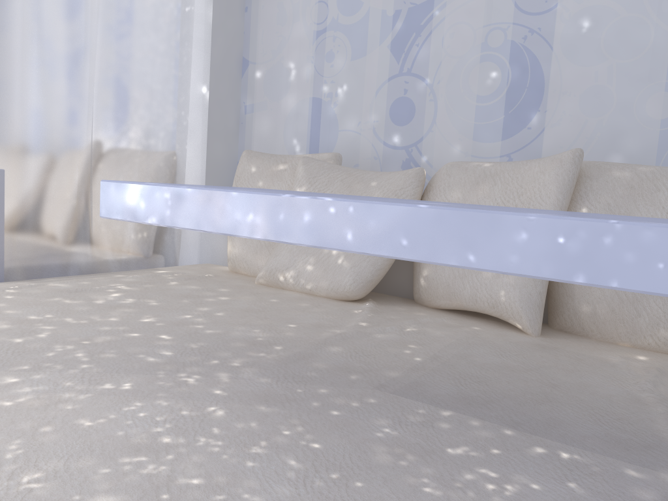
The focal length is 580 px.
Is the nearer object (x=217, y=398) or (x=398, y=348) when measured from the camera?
(x=217, y=398)

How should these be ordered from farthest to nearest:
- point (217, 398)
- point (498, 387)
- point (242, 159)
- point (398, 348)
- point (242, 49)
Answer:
point (242, 49) > point (242, 159) > point (398, 348) > point (498, 387) > point (217, 398)

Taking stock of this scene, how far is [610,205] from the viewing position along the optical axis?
1.55m

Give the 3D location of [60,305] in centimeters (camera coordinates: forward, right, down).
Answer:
(154, -73, 15)

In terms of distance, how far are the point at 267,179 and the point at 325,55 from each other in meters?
0.60

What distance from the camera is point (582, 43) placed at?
6.12ft

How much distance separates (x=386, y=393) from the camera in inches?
40.9

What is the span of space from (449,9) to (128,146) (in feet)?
4.39

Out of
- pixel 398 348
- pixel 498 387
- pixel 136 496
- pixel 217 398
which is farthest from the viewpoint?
pixel 398 348

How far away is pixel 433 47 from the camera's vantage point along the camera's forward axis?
2.15 m

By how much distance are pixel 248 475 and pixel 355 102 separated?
74.1 inches

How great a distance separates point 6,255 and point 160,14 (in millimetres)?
1142

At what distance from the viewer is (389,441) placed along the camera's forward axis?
0.84 meters

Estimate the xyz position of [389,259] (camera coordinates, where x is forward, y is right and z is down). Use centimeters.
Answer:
(182, 18, 3)

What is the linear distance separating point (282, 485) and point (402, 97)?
1806 millimetres

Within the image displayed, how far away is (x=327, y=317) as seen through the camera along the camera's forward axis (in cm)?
161

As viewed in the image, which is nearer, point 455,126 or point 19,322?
point 19,322

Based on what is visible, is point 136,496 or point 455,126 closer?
point 136,496

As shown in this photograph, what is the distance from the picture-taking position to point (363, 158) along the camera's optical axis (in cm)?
234

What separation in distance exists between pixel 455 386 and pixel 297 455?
1.42 feet

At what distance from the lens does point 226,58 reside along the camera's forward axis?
8.50 ft

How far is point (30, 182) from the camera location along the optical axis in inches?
79.3

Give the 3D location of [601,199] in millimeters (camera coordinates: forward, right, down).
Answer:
(1565, 724, -139)
